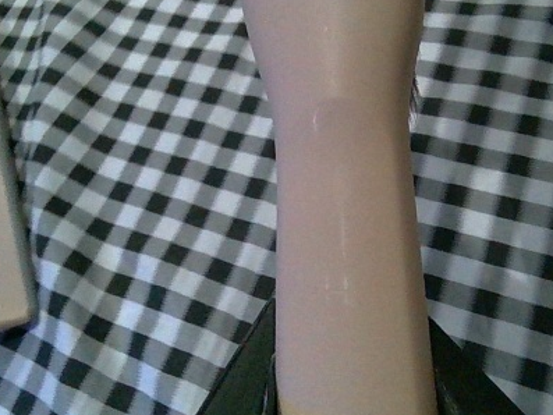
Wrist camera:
Between pixel (81,126) and pixel (163,333), the nearer to the camera turns out to be pixel (163,333).
The photo places pixel (333,63) at a depth of 8.9 centimeters.
Between pixel (112,63) and pixel (386,233), the nearer to the camera turns out to be pixel (386,233).
The distance from the camera to pixel (156,52) is 27.8 centimeters.
